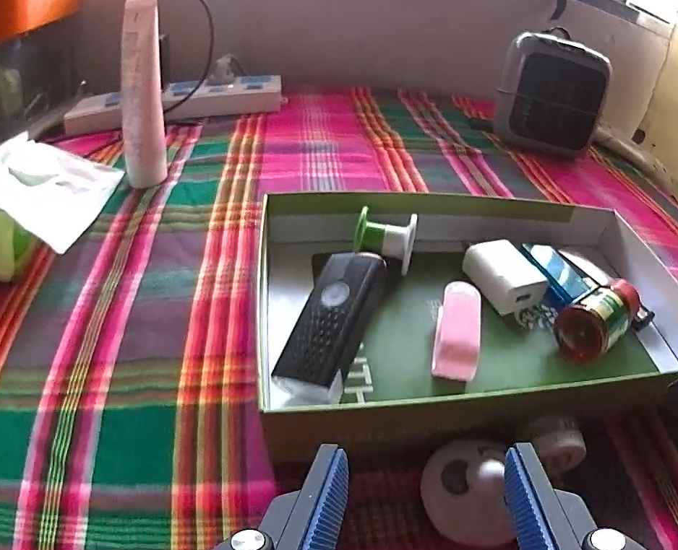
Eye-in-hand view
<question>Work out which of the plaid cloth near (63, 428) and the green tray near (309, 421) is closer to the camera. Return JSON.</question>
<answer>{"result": "green tray"}</answer>
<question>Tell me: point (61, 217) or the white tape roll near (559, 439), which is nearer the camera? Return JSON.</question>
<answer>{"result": "white tape roll near (559, 439)"}</answer>
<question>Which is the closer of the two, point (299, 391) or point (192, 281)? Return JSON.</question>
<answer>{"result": "point (299, 391)"}</answer>
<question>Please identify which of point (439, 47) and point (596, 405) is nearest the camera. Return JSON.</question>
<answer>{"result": "point (596, 405)"}</answer>
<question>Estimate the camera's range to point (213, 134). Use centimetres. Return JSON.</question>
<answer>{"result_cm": 40.8}</answer>
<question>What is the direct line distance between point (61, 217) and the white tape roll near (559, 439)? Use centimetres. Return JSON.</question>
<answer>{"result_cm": 31.4}</answer>
